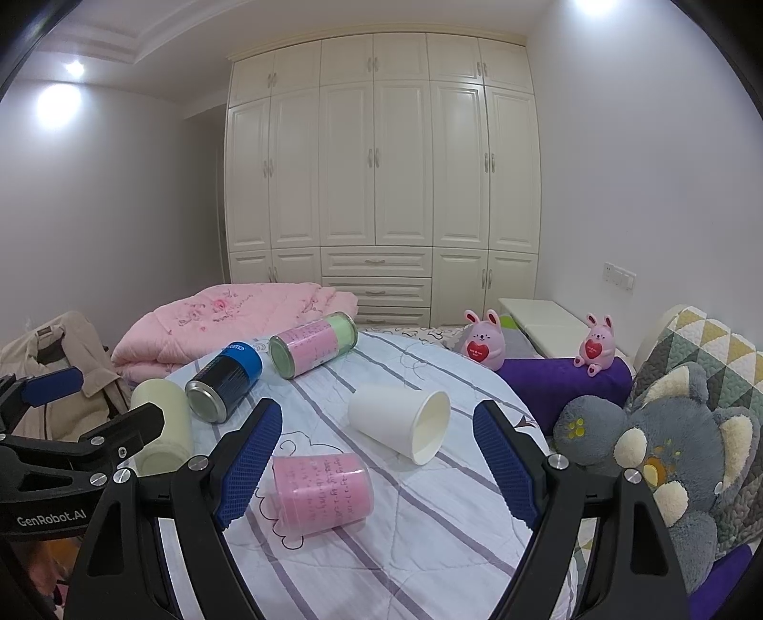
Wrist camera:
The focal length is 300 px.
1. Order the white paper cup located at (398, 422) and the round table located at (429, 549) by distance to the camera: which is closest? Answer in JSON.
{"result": "round table"}
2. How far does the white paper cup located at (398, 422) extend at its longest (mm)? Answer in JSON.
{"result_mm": 104}
